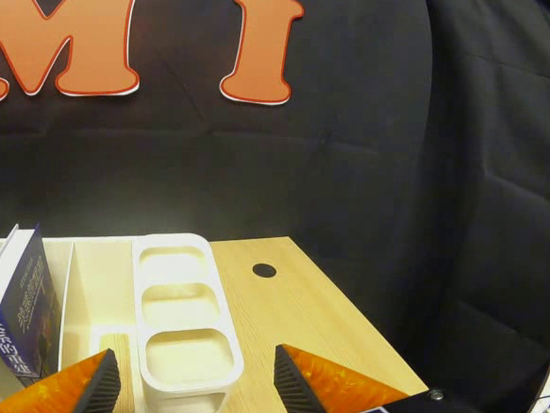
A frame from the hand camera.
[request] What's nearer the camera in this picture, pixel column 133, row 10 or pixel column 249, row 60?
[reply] Pixel column 133, row 10 is nearer.
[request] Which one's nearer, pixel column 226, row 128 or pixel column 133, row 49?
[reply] It looks like pixel column 133, row 49 is nearer.
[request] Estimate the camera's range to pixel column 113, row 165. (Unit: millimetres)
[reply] Roughly 523 mm from the viewpoint.
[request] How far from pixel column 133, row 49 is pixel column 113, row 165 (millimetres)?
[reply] My estimate is 262 mm.
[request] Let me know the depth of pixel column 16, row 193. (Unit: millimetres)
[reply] The camera is 444 mm from pixel column 16, row 193.
